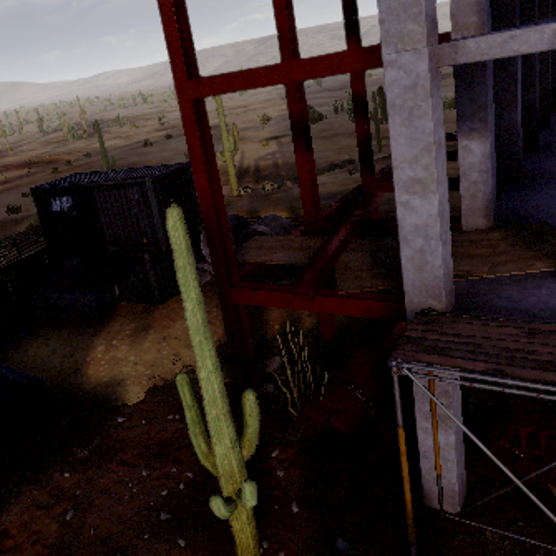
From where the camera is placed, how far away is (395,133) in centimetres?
762

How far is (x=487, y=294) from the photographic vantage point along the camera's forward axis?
356 inches

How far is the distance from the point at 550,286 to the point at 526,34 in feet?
13.5

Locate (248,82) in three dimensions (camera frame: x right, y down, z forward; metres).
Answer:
(-0.51, -3.24, 8.52)

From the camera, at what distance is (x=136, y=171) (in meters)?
19.3

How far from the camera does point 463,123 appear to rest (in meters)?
10.9

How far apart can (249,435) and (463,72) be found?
7.98 m

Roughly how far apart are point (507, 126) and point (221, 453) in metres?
11.2

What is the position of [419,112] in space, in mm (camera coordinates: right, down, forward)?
(1912, -2305, 7347)

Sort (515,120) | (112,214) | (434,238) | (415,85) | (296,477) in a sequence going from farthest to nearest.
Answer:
(112,214)
(515,120)
(296,477)
(434,238)
(415,85)

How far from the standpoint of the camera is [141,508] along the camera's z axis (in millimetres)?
10898

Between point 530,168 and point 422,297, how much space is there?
32.1 feet

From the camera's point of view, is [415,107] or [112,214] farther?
[112,214]

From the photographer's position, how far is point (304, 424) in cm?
1197

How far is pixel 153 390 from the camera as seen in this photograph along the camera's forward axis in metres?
14.9

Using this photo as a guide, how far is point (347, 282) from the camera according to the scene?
32.3 ft

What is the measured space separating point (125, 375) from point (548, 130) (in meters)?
17.9

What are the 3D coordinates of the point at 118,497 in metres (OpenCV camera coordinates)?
(-3.40, 4.58, 11.29)

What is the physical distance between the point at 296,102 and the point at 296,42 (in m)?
1.39

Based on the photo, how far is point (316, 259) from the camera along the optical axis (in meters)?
10.7

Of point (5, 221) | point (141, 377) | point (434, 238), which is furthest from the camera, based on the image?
point (5, 221)

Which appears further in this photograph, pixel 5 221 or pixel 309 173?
pixel 5 221

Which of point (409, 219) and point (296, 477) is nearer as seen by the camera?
point (409, 219)
